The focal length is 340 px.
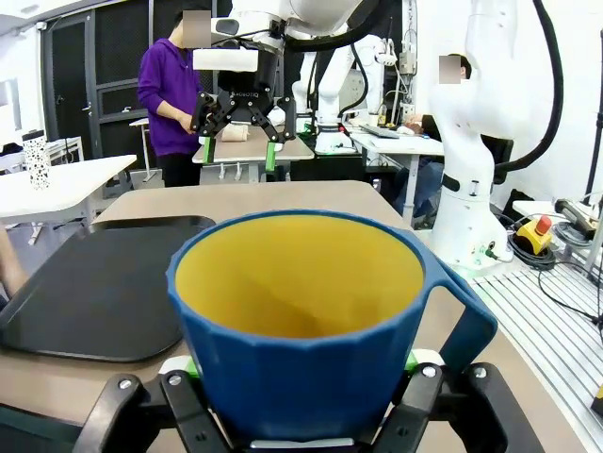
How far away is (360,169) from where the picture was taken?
1.822m

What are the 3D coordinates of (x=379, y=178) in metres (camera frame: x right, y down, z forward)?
(0.596, -0.410, 2.534)

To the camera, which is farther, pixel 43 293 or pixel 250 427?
pixel 43 293

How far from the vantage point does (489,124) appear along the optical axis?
0.556m

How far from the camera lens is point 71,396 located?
229mm

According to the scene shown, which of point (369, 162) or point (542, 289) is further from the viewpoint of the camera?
point (369, 162)

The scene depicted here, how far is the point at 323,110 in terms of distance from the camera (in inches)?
67.22

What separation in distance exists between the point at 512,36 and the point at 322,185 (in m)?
0.525

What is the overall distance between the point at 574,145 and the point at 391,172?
1588 mm

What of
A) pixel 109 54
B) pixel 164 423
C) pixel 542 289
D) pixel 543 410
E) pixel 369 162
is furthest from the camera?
pixel 109 54

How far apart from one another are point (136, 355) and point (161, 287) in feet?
0.397

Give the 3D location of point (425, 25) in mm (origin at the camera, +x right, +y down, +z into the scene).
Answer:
(1765, -2944, 3995)

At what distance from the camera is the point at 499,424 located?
0.069 m

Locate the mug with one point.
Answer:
[301,326]

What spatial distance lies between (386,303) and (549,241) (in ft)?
2.901

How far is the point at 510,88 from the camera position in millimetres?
492

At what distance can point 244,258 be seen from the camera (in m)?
0.125

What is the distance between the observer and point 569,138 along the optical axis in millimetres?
2074
